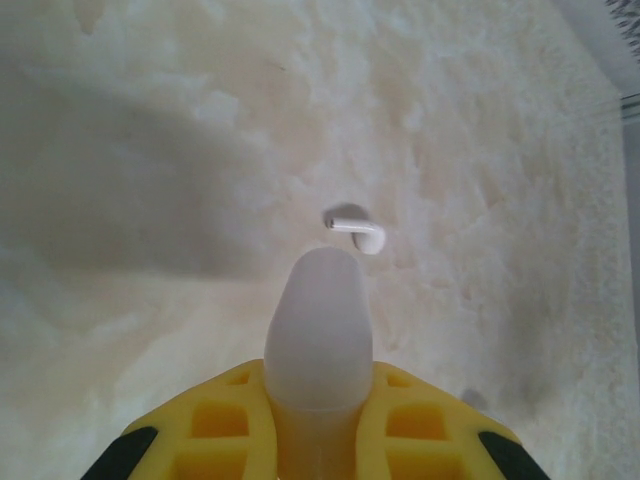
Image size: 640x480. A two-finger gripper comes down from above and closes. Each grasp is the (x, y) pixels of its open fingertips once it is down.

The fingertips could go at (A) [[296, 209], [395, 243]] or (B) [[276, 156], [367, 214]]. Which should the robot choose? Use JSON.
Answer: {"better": "A", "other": "slips"}

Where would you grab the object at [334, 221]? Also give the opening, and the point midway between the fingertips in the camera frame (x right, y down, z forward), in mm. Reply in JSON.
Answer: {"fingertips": [[342, 282], [371, 188]], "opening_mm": 53, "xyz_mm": [22, -5, 194]}

